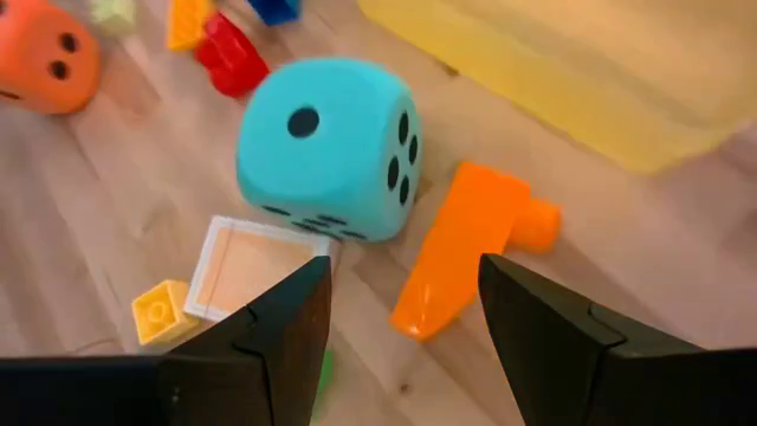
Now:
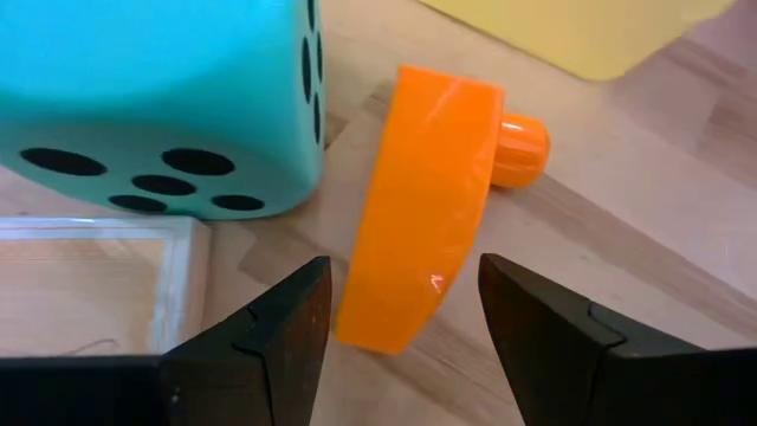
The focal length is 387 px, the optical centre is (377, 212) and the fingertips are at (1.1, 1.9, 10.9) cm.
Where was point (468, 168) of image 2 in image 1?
[495, 230]
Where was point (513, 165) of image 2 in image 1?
[533, 231]
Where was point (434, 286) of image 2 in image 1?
[461, 296]
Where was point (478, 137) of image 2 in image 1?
[504, 211]
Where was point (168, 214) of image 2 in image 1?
[319, 233]
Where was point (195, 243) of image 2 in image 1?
[330, 250]
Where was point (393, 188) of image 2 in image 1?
[444, 236]
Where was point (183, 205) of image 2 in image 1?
[326, 230]
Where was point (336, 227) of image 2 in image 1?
[412, 254]
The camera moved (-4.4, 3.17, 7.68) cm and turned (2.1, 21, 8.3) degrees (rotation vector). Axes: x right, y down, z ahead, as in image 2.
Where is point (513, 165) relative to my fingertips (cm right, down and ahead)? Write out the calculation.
Same point in image 1: (533, 231)
Lens distortion: small
Corrected for the turn = (533, 231) rotated by (-2.1, -21, -8.3) degrees = (386, 232)
Parallax in x = 386 − 513 = -127 px
Pixels from centre = 386 − 377 = 9 px
Depth = (focal length × move right − pixels from centre × move ahead) ÷ parallax = (387 × (-4.4) − 9 × 7.68) ÷ (-127) = (-1702.8 − 69.12) ÷ (-127) = -1771.92 ÷ (-127) = 14.0 cm
Right of the camera = (x − centre x) × depth ÷ focal length = (513 − 377) × 14.0 ÷ 387 = 4.9 cm
Down from the camera = (y − centre y) × depth ÷ focal length = (165 − 212) × 14.0 ÷ 387 = -1.7 cm
From the fingertips = (right, down, depth) − fingertips = (4.9, -1.7, 14.0) − (1.1, 1.9, 10.9) = (3.8, -3.6, 3.1) cm
Between the fingers? no
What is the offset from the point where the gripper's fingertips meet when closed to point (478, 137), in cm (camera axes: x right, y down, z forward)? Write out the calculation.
Same point in image 1: (504, 211)
Lens distortion: small
Corrected for the turn = (504, 211) rotated by (-2.1, -21, -8.3) degrees = (358, 218)
Parallax in x = 358 − 478 = -120 px
Pixels from centre = 358 − 377 = -19 px
Depth = (focal length × move right − pixels from centre × move ahead) ÷ parallax = (387 × (-4.4) − (-19) × 7.68) ÷ (-120) = (-1702.8 − (-145.92)) ÷ (-120) = -1556.88 ÷ (-120) = 13.0 cm
Right of the camera = (x − centre x) × depth ÷ focal length = (478 − 377) × 13.0 ÷ 387 = 3.4 cm
Down from the camera = (y − centre y) × depth ÷ focal length = (137 − 212) × 13.0 ÷ 387 = -2.5 cm
From the fingertips = (right, down, depth) − fingertips = (3.4, -2.5, 13.0) − (1.1, 1.9, 10.9) = (2.3, -4.4, 2.1) cm
Between the fingers? no
